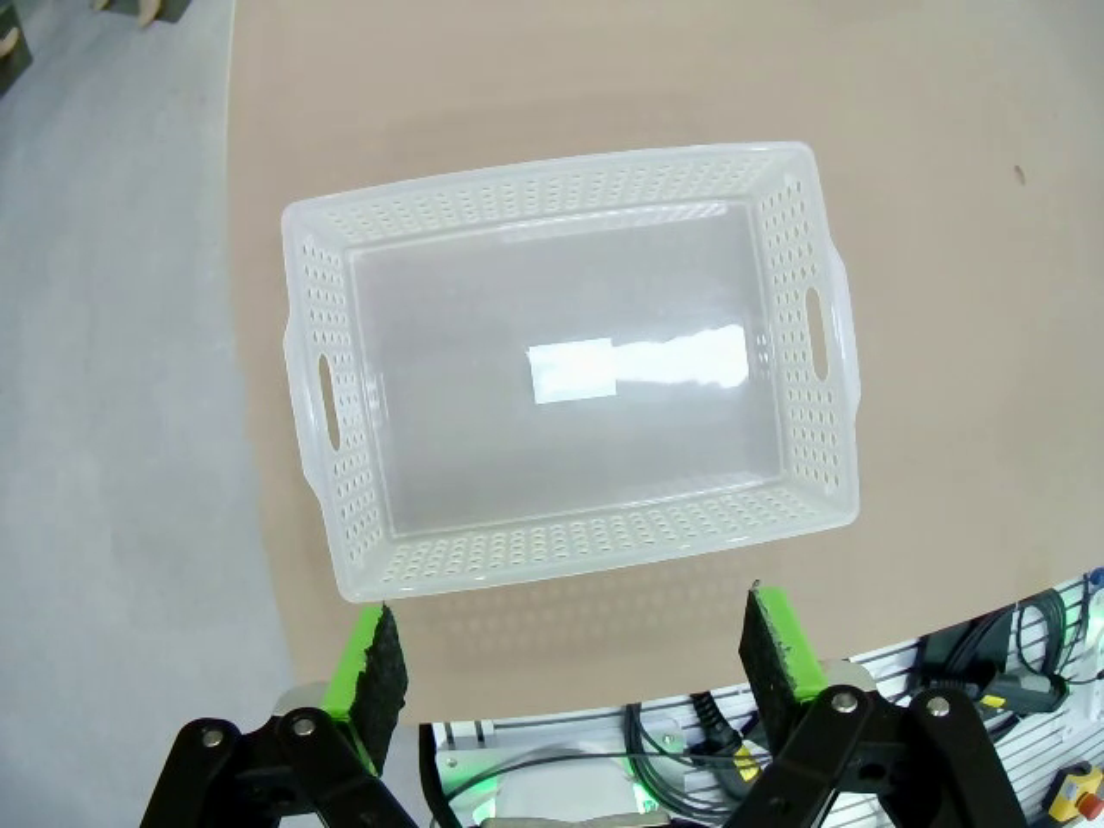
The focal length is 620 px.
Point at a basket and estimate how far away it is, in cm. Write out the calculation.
Position in the image: (554, 176)
Opposite edges: (543, 163), (603, 569)
Size in pixels = sqrt((603 - 543)^2 + (569 - 163)^2) = 410 px
Actual size: about 21.3 cm
Depth = focal length * actual size / size in pixels = 620 * 21.3 / 410 = 32.2 cm
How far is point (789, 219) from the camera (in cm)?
33.7
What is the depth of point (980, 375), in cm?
39.4
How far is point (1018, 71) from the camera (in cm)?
37.5
